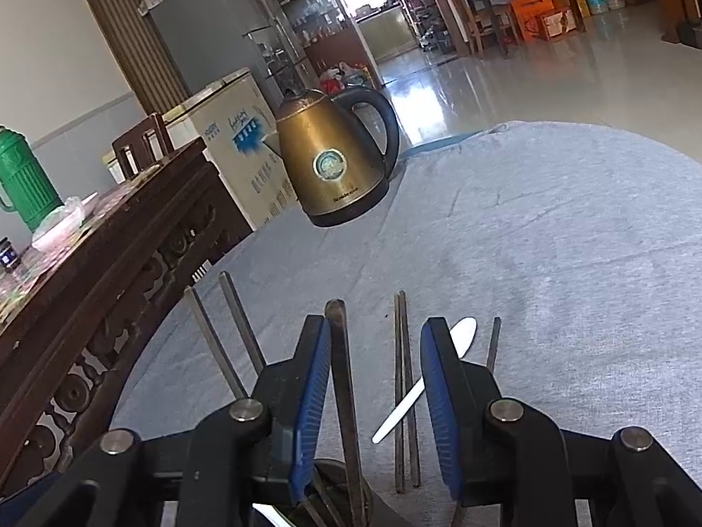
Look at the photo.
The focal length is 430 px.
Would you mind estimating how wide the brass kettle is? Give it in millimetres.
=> 211
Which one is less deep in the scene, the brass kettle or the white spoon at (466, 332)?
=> white spoon
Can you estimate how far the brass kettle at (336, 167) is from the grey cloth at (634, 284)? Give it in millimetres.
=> 473
